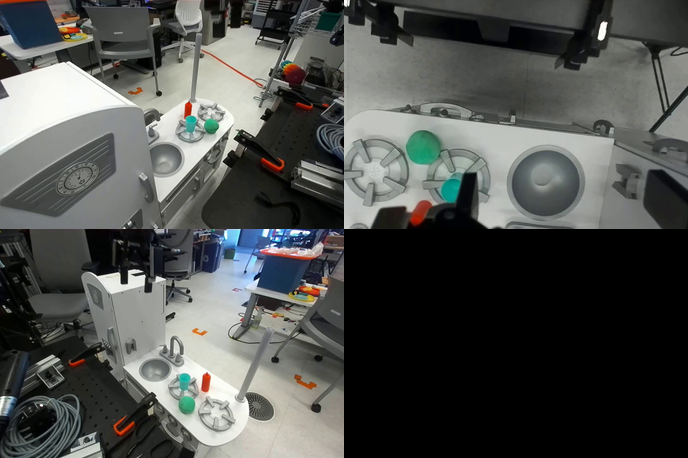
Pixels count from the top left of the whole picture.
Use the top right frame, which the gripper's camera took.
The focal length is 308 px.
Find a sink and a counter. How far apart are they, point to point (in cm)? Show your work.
Sink: at (544, 195), depth ≈ 66.7 cm
Counter: at (500, 155), depth ≈ 64.1 cm
Offset across the image ≈ 12.9 cm
Depth offset = 66.7 - 64.1 = 2.6 cm
Total distance = √(offset across the image² + depth offset²) = √(12.9² + 2.6²) = 13.2 cm
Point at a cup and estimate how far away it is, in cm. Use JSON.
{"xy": [450, 190], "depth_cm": 58.1}
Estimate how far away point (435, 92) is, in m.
1.032
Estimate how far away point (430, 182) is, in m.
0.634
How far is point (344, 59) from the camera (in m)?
1.012
